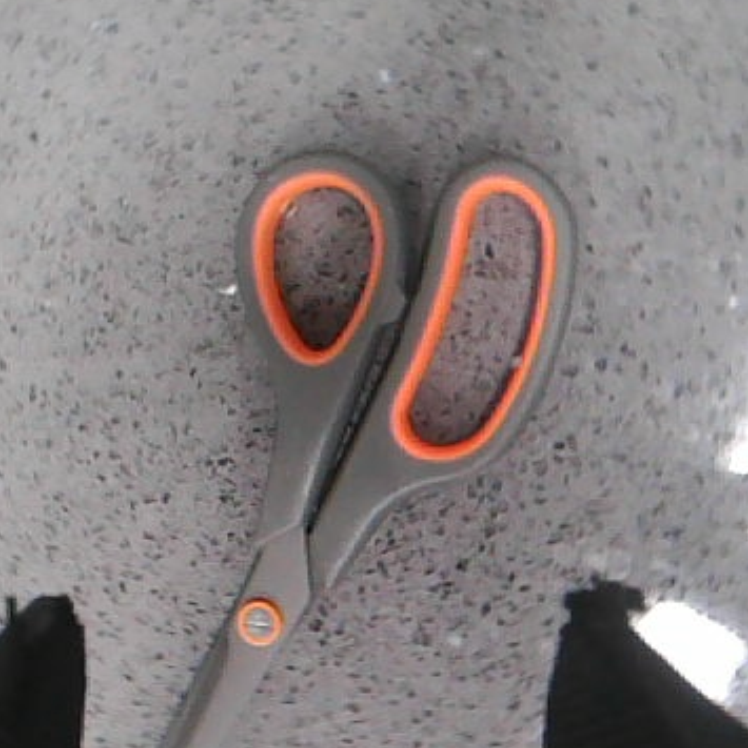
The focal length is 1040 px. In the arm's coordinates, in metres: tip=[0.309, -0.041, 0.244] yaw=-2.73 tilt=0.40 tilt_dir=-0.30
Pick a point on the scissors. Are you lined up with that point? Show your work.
Scissors: at (350, 454)
Going straight down, the gripper lands at: (470, 484)
Error right in the image ≈ -0.028 m
Error up in the image ≈ 0.004 m
Image right, in the arm's axes = (cos(yaw), sin(yaw)) = (cos(-2.73), sin(-2.73)) = (-0.916, -0.400)
Image up, in the arm's axes = (-sin(yaw), cos(yaw)) = (0.400, -0.916)
Move = error right · image right + error up · image up = -0.028 · (-0.916, -0.400) + 0.004 · (0.400, -0.916) = (0.027, 0.008) m
Goal = tip + move = (0.309, -0.041) + (0.027, 0.008) = (0.336, -0.033) m
Length of the move = √(0.027² + 0.008²) = 0.028 m
Lined up (within 0.02 m)? 0.028 ≥ 0.02, so no
